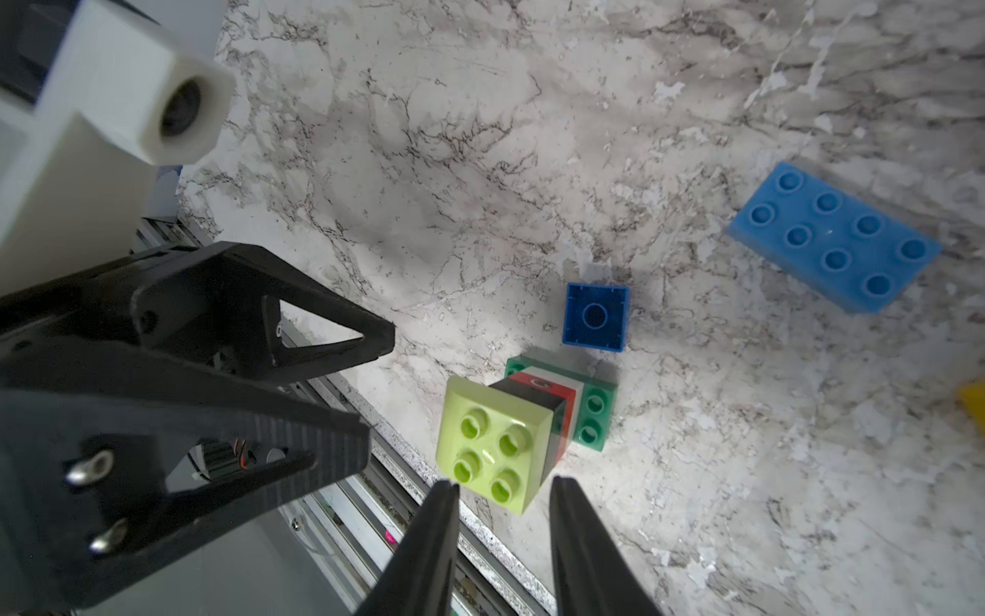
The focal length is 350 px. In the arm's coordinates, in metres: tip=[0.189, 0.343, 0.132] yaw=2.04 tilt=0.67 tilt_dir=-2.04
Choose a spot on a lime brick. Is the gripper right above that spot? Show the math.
Lime brick: pixel (496, 443)
Going straight down, the gripper lands at: (534, 462)
Error right in the image ≈ -0.012 m
Error up in the image ≈ 0.006 m
Image right, in the arm's axes = (cos(yaw), sin(yaw)) = (cos(2.04), sin(2.04)) = (-0.452, 0.892)
Image up, in the arm's axes = (-sin(yaw), cos(yaw)) = (-0.892, -0.452)
Move = error right × image right + error up × image up = -0.012 × (-0.452, 0.892) + 0.006 × (-0.892, -0.452) = (0.000, -0.013) m
Target = tip + move = (0.189, 0.343) + (0.000, -0.013) = (0.189, 0.330) m
Distance to move = √(0.000² + (-0.013)²) = 0.013 m
Lined up (within 0.02 m)? 0.013 < 0.02, so yes
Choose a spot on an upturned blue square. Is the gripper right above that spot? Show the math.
Upturned blue square: pixel (597, 317)
Going straight down, the gripper lands at: (534, 462)
Error right in the image ≈ 0.011 m
Error up in the image ≈ 0.050 m
Image right, in the arm's axes = (cos(yaw), sin(yaw)) = (cos(2.04), sin(2.04)) = (-0.452, 0.892)
Image up, in the arm's axes = (-sin(yaw), cos(yaw)) = (-0.892, -0.452)
Move = error right × image right + error up × image up = 0.011 × (-0.452, 0.892) + 0.050 × (-0.892, -0.452) = (-0.050, -0.013) m
Target = tip + move = (0.189, 0.343) + (-0.050, -0.013) = (0.139, 0.330) m
Distance to move = √((-0.050)² + (-0.013)²) = 0.052 m
Lined up (within 0.02 m)? 0.052 ≥ 0.02, so no
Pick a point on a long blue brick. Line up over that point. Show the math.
Long blue brick: pixel (833, 237)
Going straight down, the gripper lands at: (534, 462)
Error right in the image ≈ 0.109 m
Error up in the image ≈ 0.082 m
Image right, in the arm's axes = (cos(yaw), sin(yaw)) = (cos(2.04), sin(2.04)) = (-0.452, 0.892)
Image up, in the arm's axes = (-sin(yaw), cos(yaw)) = (-0.892, -0.452)
Move = error right × image right + error up × image up = 0.109 × (-0.452, 0.892) + 0.082 × (-0.892, -0.452) = (-0.122, 0.060) m
Target = tip + move = (0.189, 0.343) + (-0.122, 0.060) = (0.067, 0.403) m
Distance to move = √((-0.122)² + 0.060²) = 0.136 m
Lined up already (within 0.02 m)? 0.136 ≥ 0.02, so no
